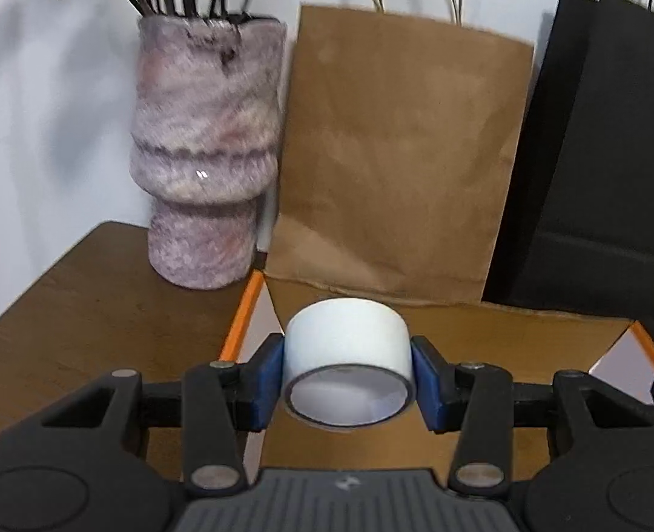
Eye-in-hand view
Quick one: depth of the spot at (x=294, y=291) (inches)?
Roughly 13.2in.

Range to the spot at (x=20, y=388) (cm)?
27.5cm, roughly.

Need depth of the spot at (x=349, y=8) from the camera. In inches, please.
Roughly 13.0in.

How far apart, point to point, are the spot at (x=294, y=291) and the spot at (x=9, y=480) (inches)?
~11.2in

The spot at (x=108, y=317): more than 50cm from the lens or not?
no

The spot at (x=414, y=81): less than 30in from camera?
yes

